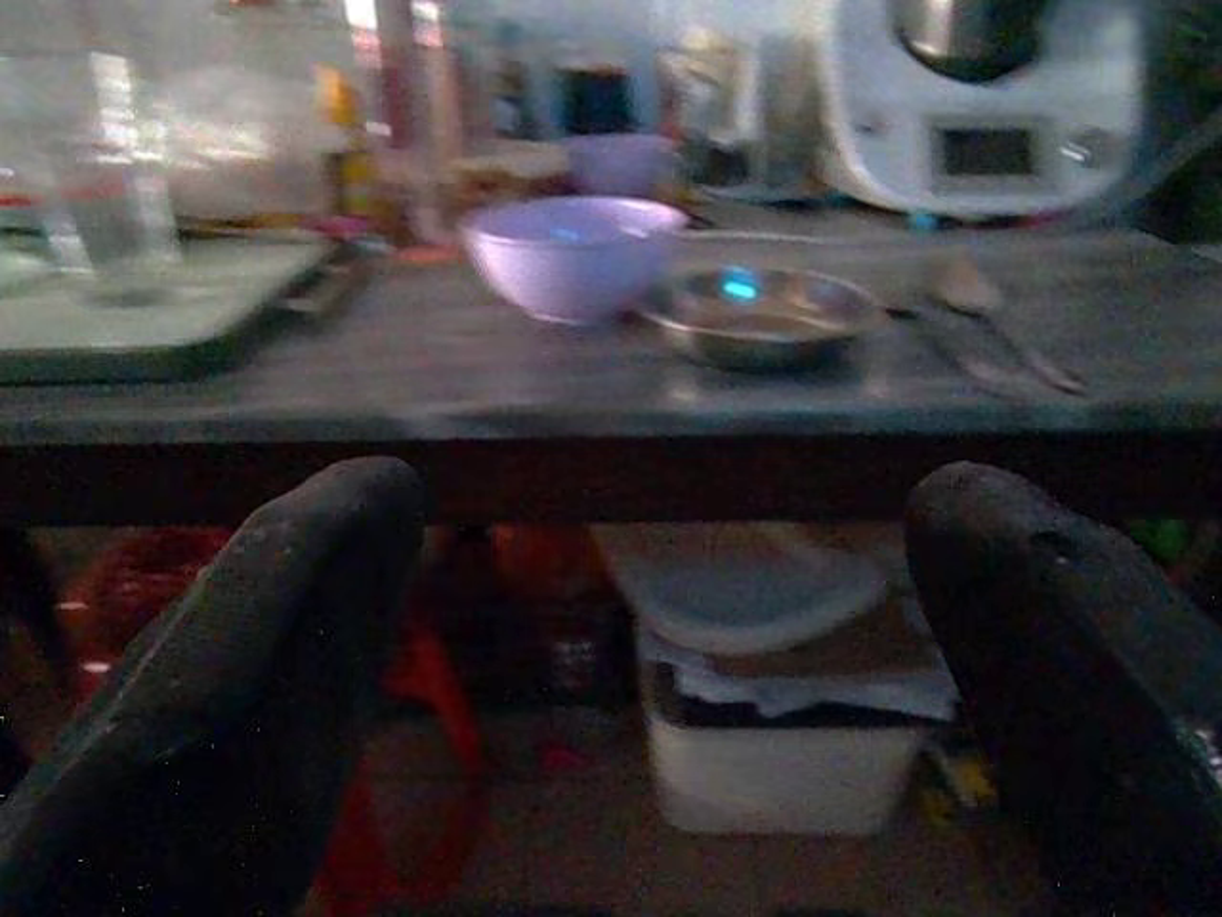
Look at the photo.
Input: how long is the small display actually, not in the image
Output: around 8.6 centimetres
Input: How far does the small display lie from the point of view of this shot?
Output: around 73.4 centimetres
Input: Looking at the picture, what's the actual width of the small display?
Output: around 4.8 centimetres
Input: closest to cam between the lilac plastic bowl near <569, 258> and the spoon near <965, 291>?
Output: the lilac plastic bowl
